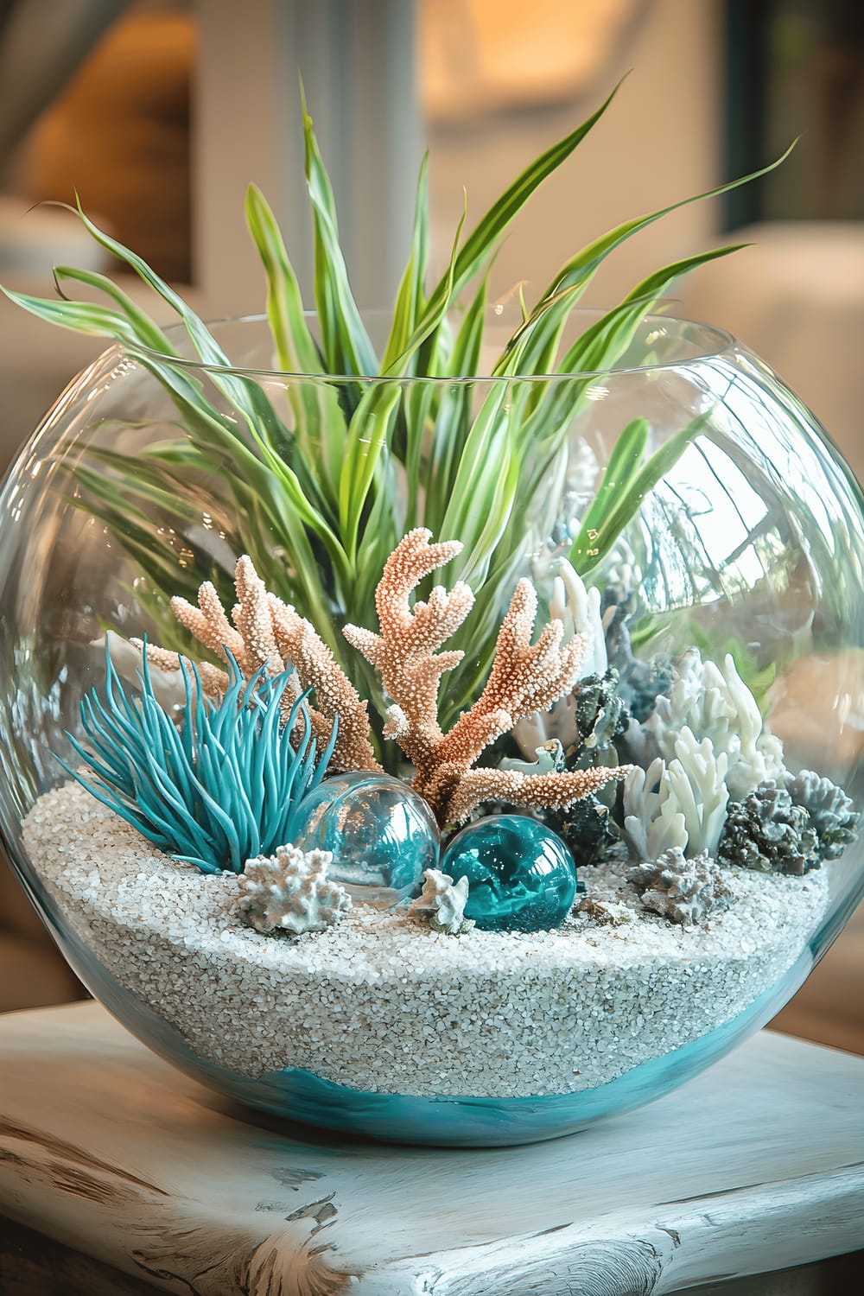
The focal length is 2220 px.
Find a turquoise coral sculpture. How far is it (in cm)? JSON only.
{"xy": [201, 765], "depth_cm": 76.1}
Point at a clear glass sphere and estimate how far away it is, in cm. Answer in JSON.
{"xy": [371, 835], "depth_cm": 74.8}
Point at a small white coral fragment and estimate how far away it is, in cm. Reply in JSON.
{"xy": [292, 892], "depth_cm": 73.4}
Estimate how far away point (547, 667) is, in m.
0.79
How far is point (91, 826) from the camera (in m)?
0.82
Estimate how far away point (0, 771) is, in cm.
84.8
